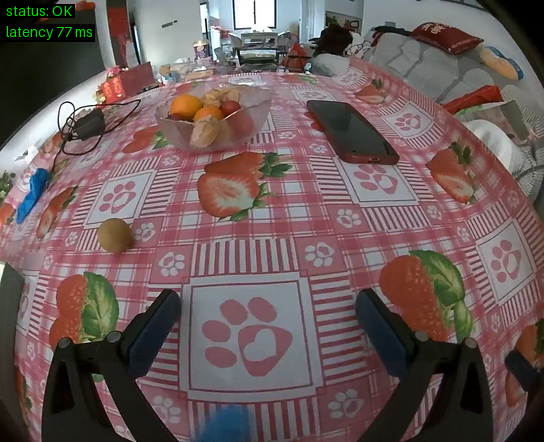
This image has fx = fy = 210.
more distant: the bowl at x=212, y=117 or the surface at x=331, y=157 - The surface at x=331, y=157.
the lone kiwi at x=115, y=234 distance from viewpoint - 11.6 centimetres.
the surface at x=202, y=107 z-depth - 19.0 centimetres.
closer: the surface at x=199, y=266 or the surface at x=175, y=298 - The surface at x=175, y=298.
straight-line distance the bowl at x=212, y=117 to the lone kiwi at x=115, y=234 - 13.1 centimetres.
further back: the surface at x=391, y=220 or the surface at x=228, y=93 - The surface at x=228, y=93.
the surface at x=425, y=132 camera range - 21.0 centimetres.
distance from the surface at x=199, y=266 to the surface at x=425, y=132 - 32.9 centimetres.
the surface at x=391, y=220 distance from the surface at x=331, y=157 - 8.8 centimetres.
